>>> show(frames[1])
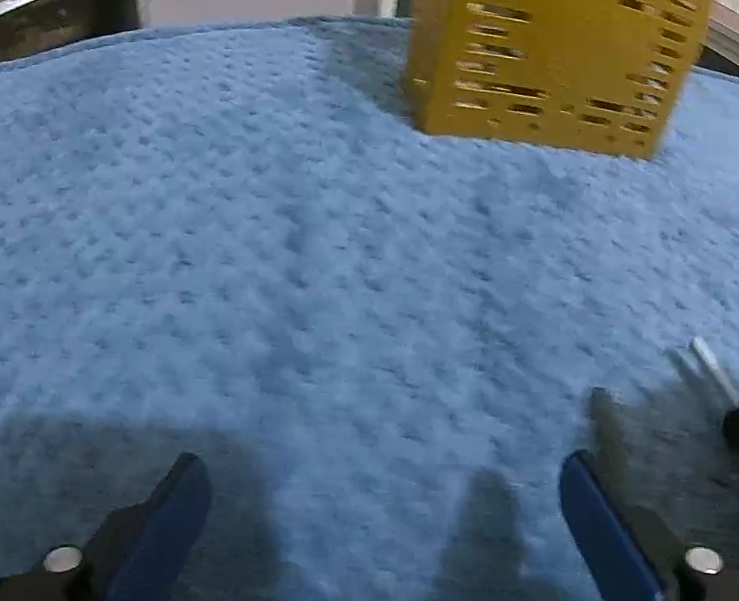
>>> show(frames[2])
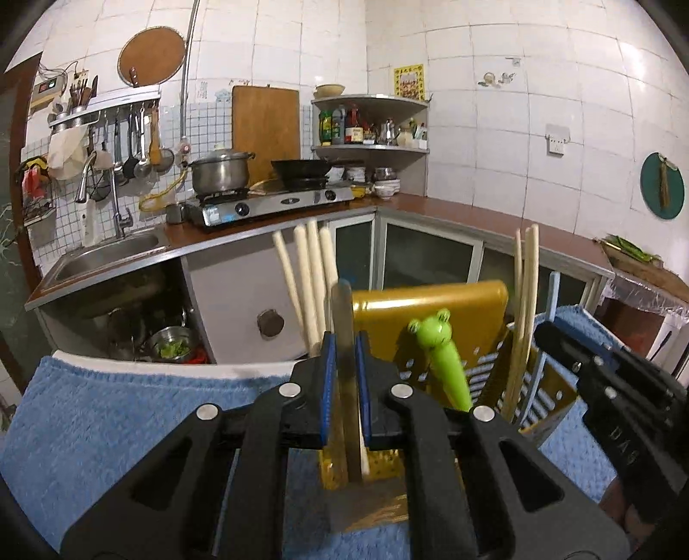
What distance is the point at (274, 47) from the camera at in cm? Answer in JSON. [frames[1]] {"estimate_cm": 31.9}
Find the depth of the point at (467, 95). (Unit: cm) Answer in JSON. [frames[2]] {"estimate_cm": 119.9}
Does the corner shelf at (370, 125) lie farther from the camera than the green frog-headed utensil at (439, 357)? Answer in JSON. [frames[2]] {"estimate": true}
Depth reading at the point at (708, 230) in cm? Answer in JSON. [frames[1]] {"estimate_cm": 22.9}
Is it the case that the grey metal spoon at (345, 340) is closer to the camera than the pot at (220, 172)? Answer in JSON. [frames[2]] {"estimate": true}
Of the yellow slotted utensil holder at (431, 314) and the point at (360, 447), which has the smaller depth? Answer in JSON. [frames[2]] {"estimate": "point at (360, 447)"}
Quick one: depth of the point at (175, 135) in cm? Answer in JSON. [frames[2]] {"estimate_cm": 96.5}
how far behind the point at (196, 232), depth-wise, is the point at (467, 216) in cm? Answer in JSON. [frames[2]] {"estimate_cm": 26.1}
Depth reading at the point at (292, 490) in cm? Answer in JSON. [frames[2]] {"estimate_cm": 16.3}
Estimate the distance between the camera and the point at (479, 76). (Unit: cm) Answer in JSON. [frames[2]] {"estimate_cm": 108.9}
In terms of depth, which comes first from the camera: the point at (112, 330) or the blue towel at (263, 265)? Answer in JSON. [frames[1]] {"estimate": "point at (112, 330)"}
